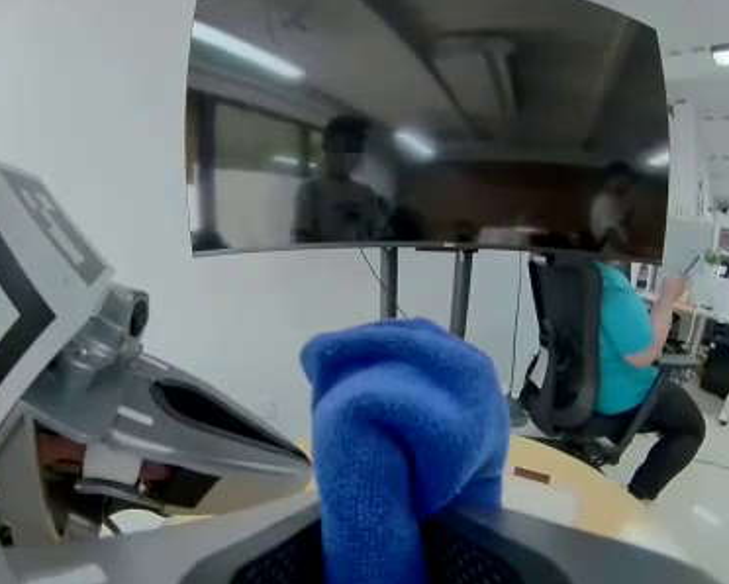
What depth would a depth sensor at the camera report for the blue cloth located at [394, 500] in cm? Roughly is fine. Leave out the unit.
6
Tell me the distance between the point at [259, 436] and the point at [144, 365]. In cm, please. Roughly is fine. Leave out the unit.
7
Depth check: which is nearer the camera, the point at [144, 365] or the point at [643, 420]?
point at [144, 365]
Is the point at [577, 445] in front of the point at [259, 436], as seen from the camera?
no
How far is the point at [277, 439] from me, looking through this camera in cm? Roughly is fine. Leave out the unit.
14
Give me the direct distance from the blue cloth located at [394, 500] to the point at [277, 439]. In cm, please. Roughly is fine. Leave out the unit.
10
Please tell me the depth of the point at [245, 496] as seen from the camera. In cm, please. Roughly is fine. Leave out the unit.
10
